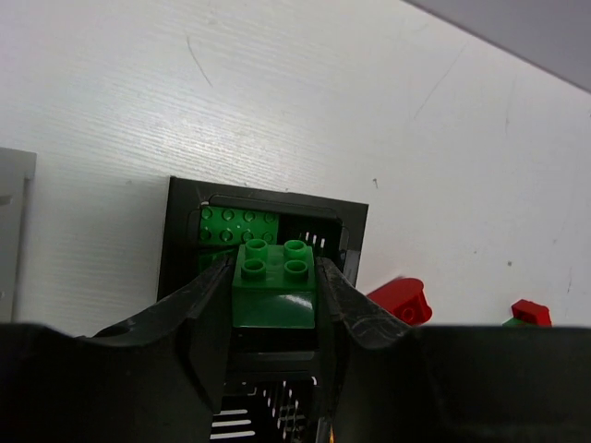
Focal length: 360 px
Please tell me the depth of the green brick at pixel (274, 277) as seen from the camera.
=> About 5.4 in
camera-to-pixel (336, 40) minus camera-to-black bin at pixel (179, 242)?
=> About 5.7 in
From where this photo was taken, how far away is pixel (42, 89)?
=> About 10.1 in
From this vantage point, how far off is pixel (356, 419)?
=> About 2.6 in
